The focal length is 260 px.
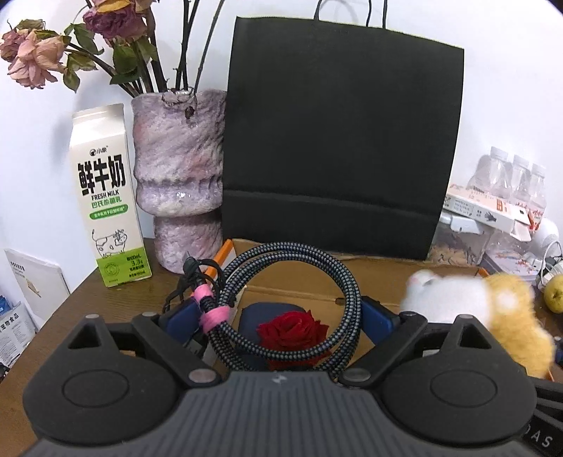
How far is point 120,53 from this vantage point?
0.21 metres

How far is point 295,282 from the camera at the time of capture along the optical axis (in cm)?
31.1

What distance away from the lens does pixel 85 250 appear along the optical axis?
50.0 cm

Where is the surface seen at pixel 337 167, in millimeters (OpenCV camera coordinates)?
(59, -69, 261)

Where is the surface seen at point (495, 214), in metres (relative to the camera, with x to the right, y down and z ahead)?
(0.260, -0.024, 0.237)

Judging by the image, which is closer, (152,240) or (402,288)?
(402,288)

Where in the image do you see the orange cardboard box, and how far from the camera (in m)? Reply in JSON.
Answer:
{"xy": [298, 278], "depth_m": 0.307}

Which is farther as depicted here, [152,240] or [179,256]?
[152,240]

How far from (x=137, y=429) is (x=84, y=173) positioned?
11.60 inches

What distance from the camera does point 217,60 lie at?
0.31 meters

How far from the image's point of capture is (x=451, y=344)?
2.63 inches

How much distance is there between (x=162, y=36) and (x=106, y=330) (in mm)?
427

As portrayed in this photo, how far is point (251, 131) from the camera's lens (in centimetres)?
25.4

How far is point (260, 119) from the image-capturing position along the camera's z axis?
248 mm

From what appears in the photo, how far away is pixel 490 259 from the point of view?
1.011 ft

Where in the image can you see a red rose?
(292, 328)

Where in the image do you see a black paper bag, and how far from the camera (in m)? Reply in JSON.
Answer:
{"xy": [341, 140], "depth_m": 0.248}

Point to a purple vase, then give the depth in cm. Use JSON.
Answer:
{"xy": [179, 175], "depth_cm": 26.6}

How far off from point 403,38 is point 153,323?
1.004 feet

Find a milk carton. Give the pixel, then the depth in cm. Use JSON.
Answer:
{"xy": [105, 197], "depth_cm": 25.6}

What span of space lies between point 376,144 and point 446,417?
0.25 meters

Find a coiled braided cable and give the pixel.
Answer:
(348, 302)

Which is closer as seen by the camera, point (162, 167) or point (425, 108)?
point (425, 108)
